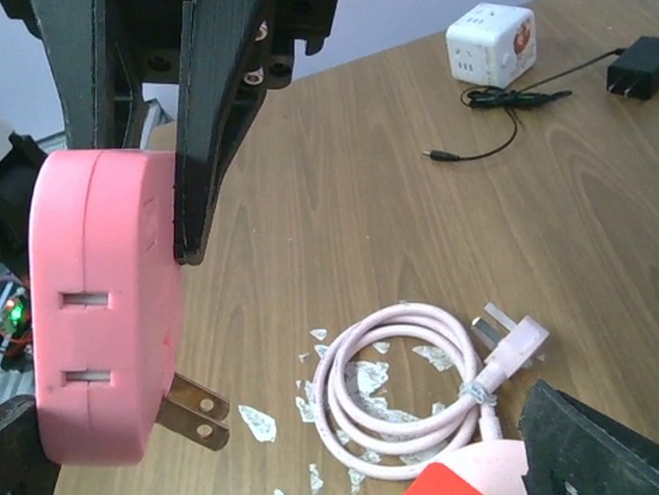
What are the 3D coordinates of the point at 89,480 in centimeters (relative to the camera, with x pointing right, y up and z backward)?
(-16.0, -15.5, -35.5)

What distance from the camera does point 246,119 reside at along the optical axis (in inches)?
6.73

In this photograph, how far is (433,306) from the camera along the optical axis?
35.4 cm

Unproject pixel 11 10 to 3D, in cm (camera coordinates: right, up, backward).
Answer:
(-9.4, 7.0, -15.4)

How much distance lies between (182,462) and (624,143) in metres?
0.39

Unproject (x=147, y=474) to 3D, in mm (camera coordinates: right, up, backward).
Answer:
(-117, -146, -346)

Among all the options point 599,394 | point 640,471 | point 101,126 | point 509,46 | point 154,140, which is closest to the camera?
point 640,471

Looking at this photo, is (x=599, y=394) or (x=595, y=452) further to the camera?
(x=599, y=394)

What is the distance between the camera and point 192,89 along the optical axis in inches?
5.03

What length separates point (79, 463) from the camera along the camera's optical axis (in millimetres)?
90

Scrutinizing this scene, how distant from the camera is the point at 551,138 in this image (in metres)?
0.46

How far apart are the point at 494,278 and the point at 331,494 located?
0.17 metres

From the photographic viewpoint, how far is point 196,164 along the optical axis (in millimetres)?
129

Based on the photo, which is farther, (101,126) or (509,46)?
(509,46)

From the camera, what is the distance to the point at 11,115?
721mm

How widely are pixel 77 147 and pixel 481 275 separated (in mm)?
307

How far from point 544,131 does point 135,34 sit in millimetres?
385

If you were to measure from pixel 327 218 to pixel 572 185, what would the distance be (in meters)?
0.19

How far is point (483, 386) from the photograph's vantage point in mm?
302

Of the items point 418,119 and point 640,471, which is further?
point 418,119

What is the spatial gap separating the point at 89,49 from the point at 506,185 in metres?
0.37

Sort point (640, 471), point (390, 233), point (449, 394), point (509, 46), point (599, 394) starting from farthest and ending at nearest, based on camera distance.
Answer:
point (509, 46) → point (390, 233) → point (449, 394) → point (599, 394) → point (640, 471)

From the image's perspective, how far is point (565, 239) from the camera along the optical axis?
0.38 meters
